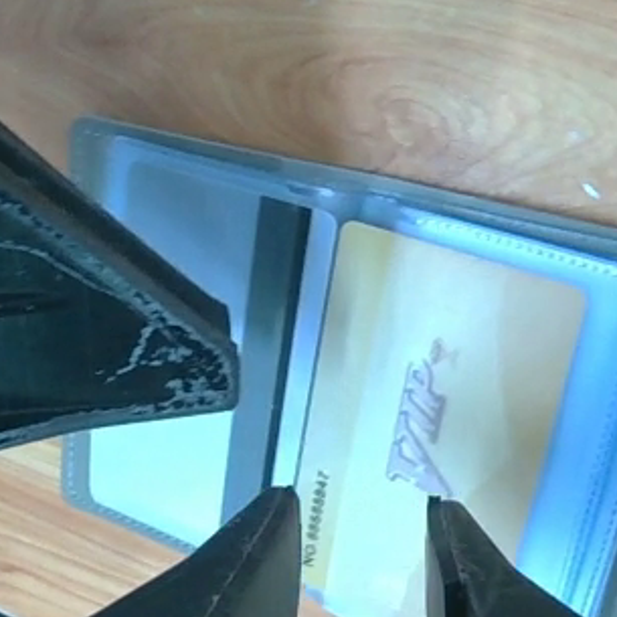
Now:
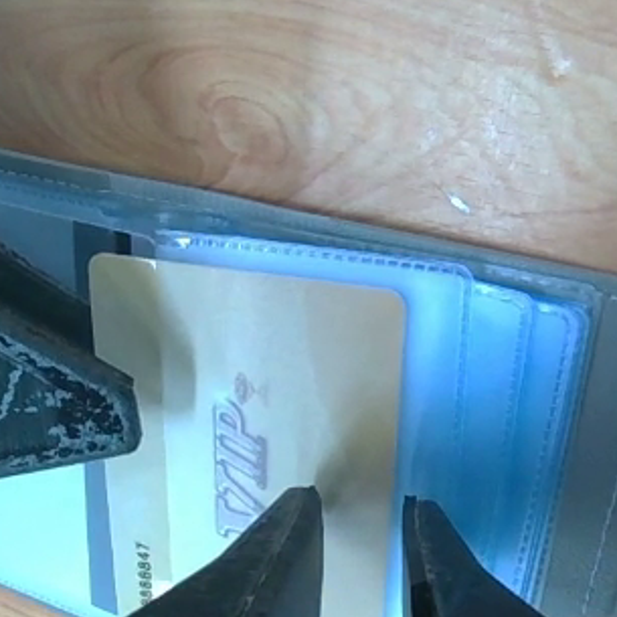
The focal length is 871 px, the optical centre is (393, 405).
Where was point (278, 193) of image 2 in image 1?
[435, 178]
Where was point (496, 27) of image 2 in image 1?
out of view
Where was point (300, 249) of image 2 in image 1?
[458, 221]
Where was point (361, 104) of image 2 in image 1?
[515, 108]
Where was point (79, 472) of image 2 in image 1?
[224, 416]
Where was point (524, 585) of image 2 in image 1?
out of view
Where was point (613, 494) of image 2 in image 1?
out of view
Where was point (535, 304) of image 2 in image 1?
out of view
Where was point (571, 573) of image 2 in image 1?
out of view
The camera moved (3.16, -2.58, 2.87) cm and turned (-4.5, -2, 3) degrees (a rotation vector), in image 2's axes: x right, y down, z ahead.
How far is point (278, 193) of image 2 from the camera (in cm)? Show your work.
In image 1: (435, 178)
Lens distortion: small
Without the rotation = (435, 178) rotated by (4.5, 2, -3) degrees = (453, 100)
Shift in x = 453 - 278 = 175 px
Pixels from centre = 453 - 393 = 60 px
Depth = (focal length * move right - pixels from centre * move ahead) / shift = (871 * 3.16 - 60 * 2.87) / 175 = (2752.36 - 172.2) / 175 = 2580.16 / 175 = 14.7 cm
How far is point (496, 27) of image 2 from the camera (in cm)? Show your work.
In image 1: out of view, so can't triangulate
Depth by eye: about 12.4 cm
